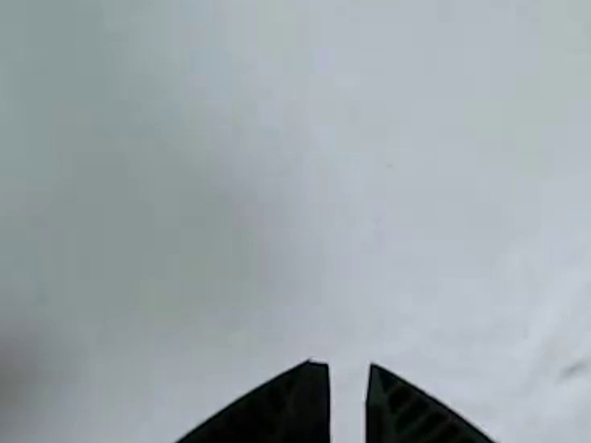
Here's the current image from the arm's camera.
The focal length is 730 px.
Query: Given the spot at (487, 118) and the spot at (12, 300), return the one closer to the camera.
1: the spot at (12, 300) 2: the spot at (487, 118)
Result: 1
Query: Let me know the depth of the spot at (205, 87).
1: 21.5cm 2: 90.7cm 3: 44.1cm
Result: 1
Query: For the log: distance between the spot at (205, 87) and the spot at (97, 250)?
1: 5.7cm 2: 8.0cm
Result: 1
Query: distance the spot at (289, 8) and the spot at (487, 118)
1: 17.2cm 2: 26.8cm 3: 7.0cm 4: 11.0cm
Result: 3
